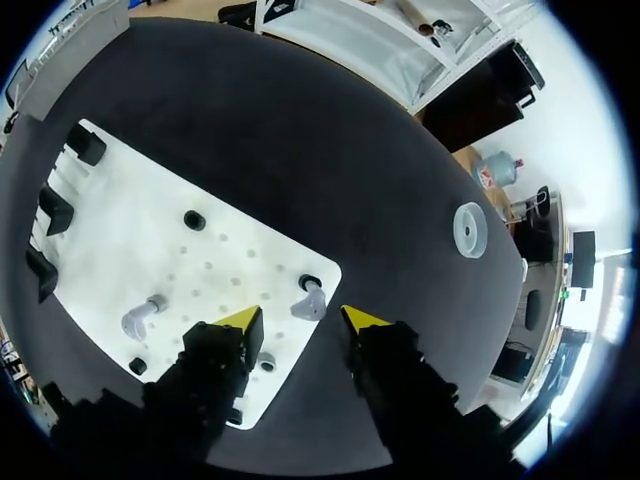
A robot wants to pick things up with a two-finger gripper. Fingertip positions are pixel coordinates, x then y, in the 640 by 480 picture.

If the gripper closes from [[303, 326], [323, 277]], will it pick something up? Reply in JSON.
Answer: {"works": true}

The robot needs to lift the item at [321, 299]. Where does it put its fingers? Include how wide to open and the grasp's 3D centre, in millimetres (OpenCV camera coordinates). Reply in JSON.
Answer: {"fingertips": [[277, 323], [325, 273]], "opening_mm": 43, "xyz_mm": [-4, 40, 125]}

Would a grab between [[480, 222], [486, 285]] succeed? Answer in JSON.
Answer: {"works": false, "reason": "finger_hits_object"}

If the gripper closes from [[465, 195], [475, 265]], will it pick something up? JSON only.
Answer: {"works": true}

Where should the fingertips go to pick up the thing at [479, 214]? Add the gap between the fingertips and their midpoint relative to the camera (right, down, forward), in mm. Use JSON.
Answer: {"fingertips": [[465, 192], [479, 263]], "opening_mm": 86, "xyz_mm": [193, -5, 189]}

